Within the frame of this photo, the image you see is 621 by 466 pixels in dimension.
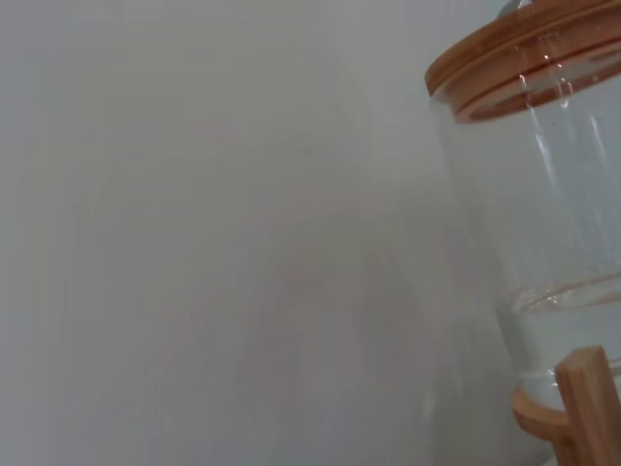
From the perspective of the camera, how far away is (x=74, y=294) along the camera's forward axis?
1.117ft

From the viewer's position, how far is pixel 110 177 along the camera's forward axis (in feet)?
1.18

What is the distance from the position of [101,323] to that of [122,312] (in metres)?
0.01

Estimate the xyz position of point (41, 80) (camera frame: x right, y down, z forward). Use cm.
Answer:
(-15.2, -9.1, 34.6)

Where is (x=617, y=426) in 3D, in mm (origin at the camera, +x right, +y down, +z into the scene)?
(153, 93, 291)

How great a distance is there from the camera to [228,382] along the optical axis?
38.5 centimetres

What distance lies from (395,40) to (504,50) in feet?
0.69

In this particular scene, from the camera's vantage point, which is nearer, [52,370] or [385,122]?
[52,370]

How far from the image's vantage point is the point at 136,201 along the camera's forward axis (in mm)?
367

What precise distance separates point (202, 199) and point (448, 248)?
0.22m

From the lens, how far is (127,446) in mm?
347

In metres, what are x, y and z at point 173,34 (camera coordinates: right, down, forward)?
(-0.088, -0.135, 0.400)

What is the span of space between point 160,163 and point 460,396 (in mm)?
303

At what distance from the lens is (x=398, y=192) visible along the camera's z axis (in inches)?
19.05

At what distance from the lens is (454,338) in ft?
1.62

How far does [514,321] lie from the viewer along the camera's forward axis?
0.35 meters

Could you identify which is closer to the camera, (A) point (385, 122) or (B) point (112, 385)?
(B) point (112, 385)

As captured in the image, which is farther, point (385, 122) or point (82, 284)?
point (385, 122)

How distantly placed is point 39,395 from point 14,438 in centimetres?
2.4

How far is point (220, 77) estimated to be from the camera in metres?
0.41

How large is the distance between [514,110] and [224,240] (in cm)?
19.8
